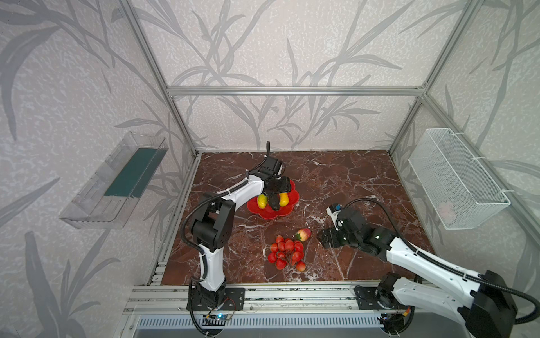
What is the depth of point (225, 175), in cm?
113.0
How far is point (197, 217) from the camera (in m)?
0.529
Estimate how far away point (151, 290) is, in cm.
78.6
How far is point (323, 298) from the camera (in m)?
0.771
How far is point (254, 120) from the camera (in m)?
1.115
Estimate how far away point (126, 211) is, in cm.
61.3
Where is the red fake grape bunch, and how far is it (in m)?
(284, 252), 0.834 m
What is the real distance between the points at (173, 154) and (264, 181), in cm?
63.5
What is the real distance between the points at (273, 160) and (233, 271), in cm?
46.8
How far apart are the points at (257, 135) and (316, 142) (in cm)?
34.9
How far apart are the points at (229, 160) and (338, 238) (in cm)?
75.5
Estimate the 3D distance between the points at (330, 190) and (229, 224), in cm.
67.2
